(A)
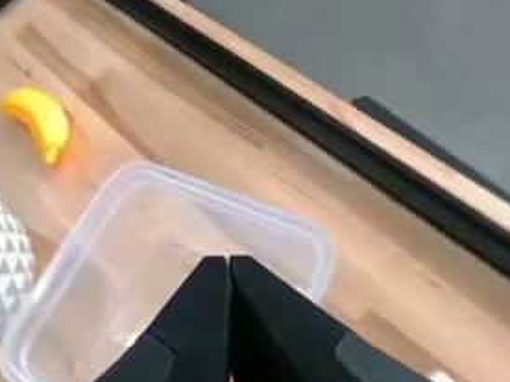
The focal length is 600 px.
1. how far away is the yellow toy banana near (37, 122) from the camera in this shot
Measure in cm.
About 51.0 centimetres.
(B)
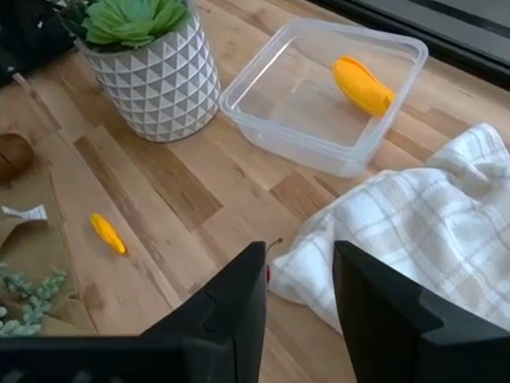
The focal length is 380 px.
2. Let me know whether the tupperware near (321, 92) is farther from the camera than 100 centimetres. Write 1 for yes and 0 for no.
0
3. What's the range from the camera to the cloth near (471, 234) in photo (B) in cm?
About 29.6 centimetres.
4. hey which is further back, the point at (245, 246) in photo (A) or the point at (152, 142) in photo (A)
The point at (152, 142) in photo (A).
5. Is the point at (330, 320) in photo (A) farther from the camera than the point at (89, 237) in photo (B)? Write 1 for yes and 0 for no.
0
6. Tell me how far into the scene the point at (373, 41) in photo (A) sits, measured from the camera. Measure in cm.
About 164.5 centimetres.
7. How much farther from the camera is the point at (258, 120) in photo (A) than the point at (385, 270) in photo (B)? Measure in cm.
41.1 centimetres.
